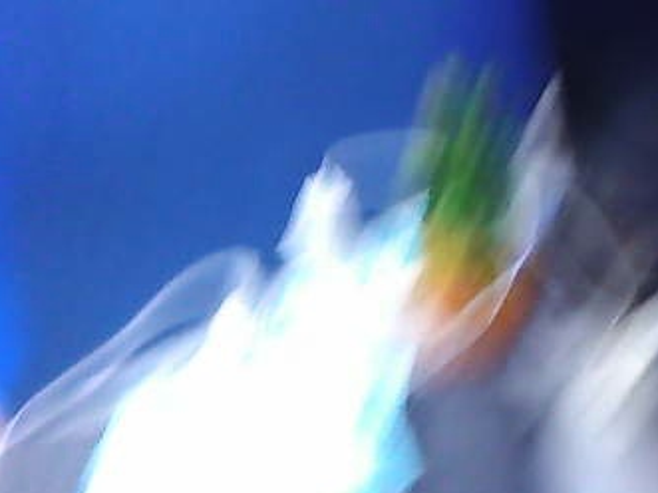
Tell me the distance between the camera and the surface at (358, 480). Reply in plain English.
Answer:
Roughly 64.4cm.
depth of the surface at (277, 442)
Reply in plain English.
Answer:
Looks like 68.3cm.
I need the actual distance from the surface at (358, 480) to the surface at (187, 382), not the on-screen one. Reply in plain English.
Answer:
Approximately 22.9cm.
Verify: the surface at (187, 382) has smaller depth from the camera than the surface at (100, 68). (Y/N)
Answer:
N
